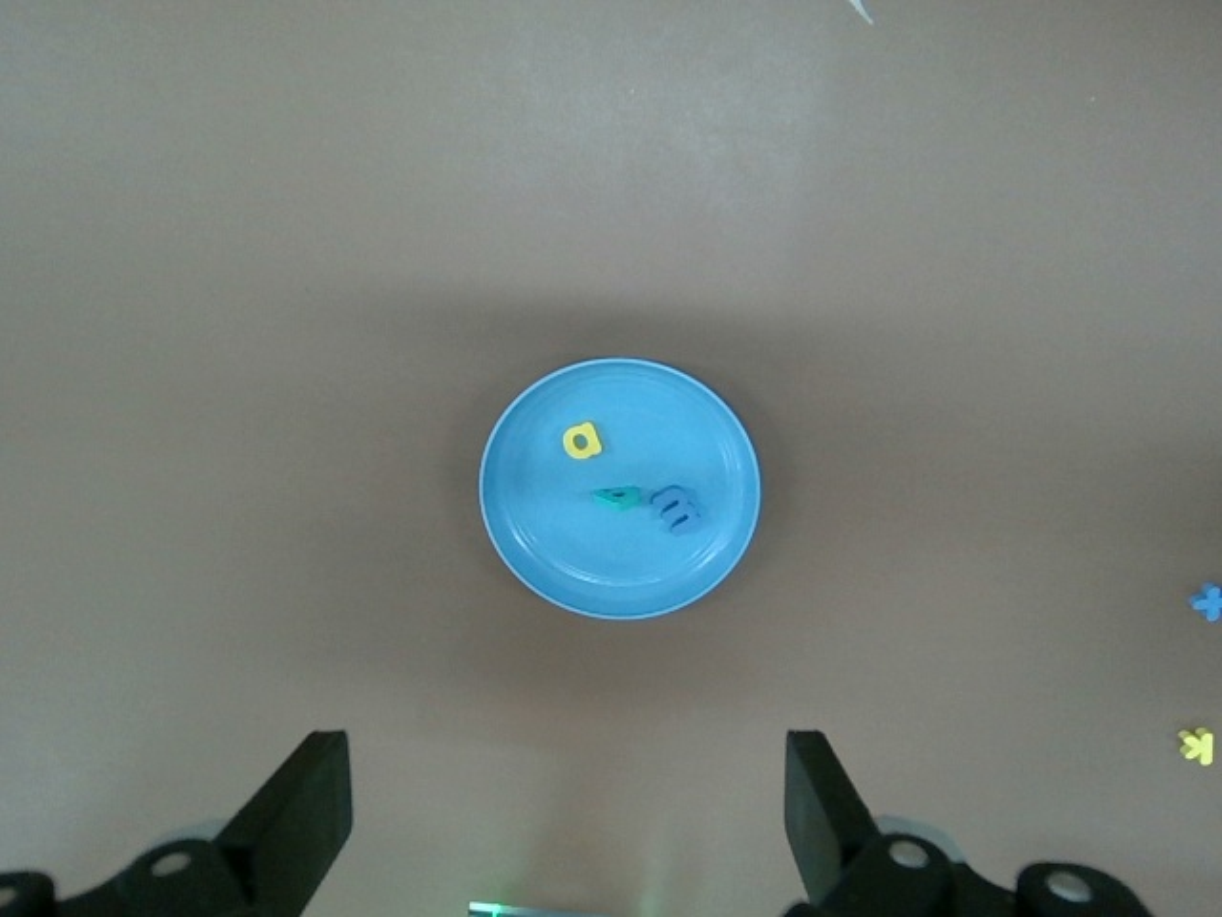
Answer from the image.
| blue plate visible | yes |
